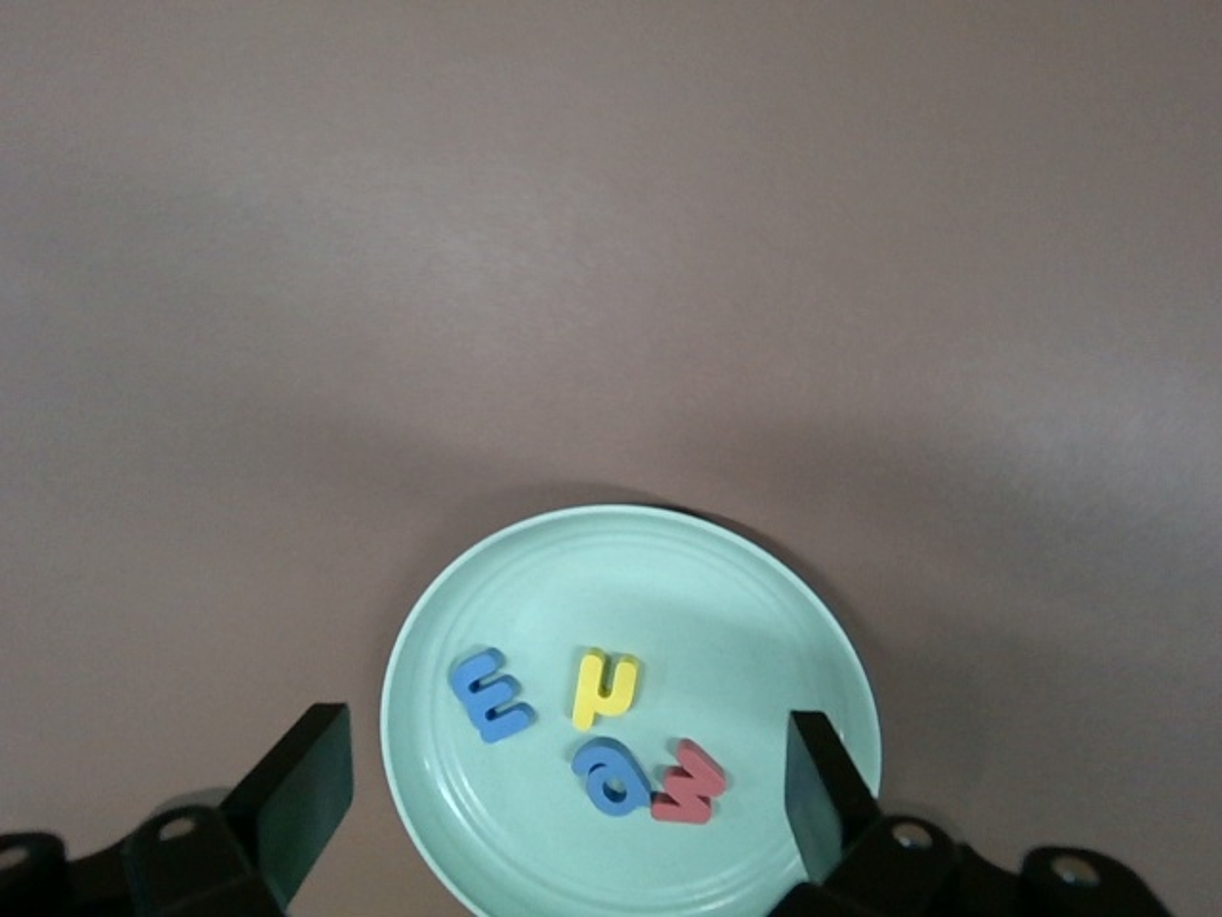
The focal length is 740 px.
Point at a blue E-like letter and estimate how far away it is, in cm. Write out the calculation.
Position in the image: (491, 694)
Edge pixels: (468, 656), (512, 734)
Apparent size = sqrt((512 - 468)^2 + (734 - 656)^2) = 90 px
Actual size: about 3.9 cm
Distance = focal length * actual size / apparent size = 740 * 3.9 / 90 = 32.1 cm
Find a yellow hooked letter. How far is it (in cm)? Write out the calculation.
Position in the image: (604, 698)
Edge pixels: (577, 687), (633, 699)
Apparent size = sqrt((633 - 577)^2 + (699 - 687)^2) = 57 px
Actual size: about 2.3 cm
Distance = focal length * actual size / apparent size = 740 * 2.3 / 57 = 29.9 cm
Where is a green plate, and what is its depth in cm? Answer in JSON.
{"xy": [764, 595], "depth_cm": 29.4}
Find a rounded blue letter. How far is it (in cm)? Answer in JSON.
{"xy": [615, 778], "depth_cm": 31.4}
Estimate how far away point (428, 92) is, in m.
0.29
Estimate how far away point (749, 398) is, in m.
0.29
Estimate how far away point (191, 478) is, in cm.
33.1
